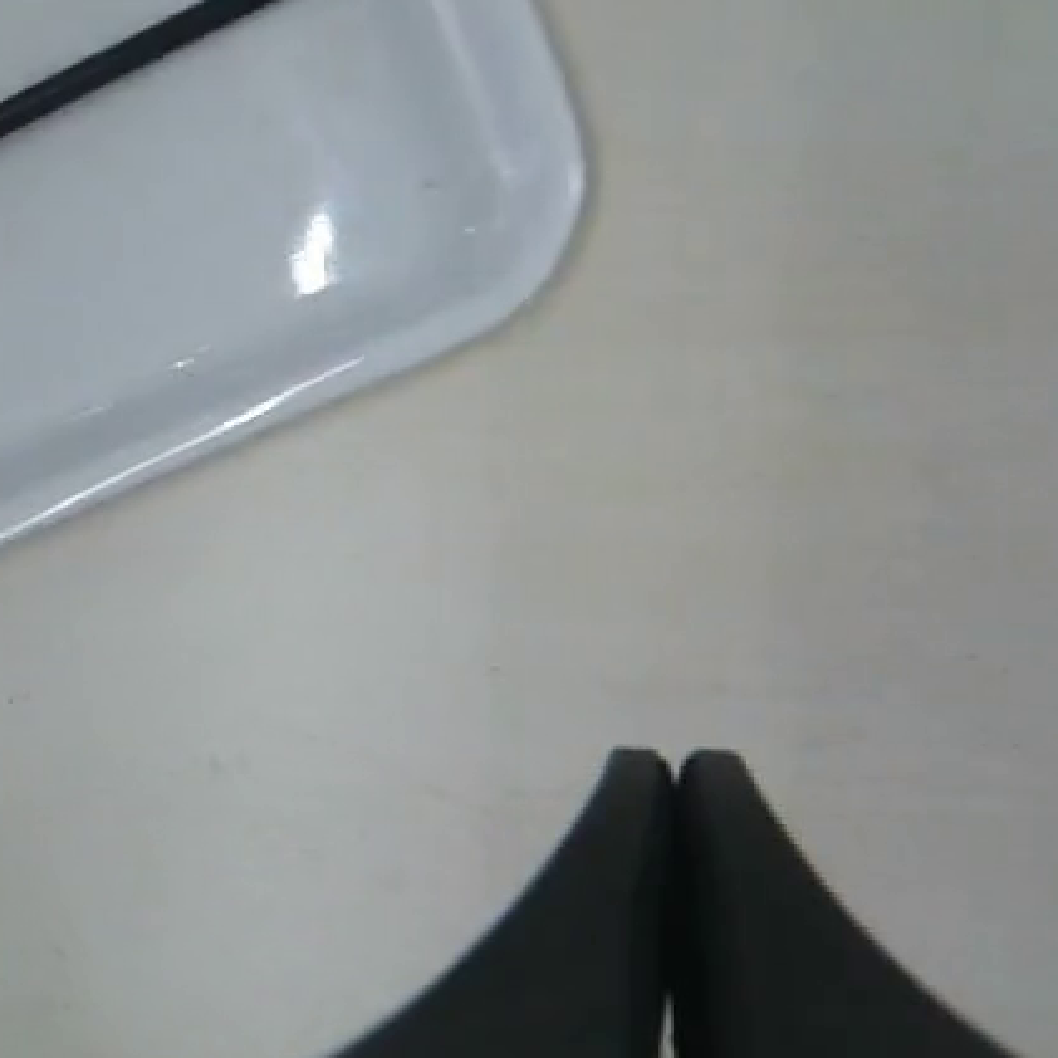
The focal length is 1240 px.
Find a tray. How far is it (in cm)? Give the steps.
Pixel: (325, 194)
Endpoints: (95, 99), (243, 435)
Apparent size = √((243 − 95)² + (435 − 99)²) = 367 px
Actual size ≈ 6.7 cm
Depth = focal length × actual size ÷ apparent size = 1240 × 6.7 ÷ 367 = 22.6 cm
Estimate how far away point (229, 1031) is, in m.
0.25
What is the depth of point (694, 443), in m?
0.24
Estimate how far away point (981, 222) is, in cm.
24.2
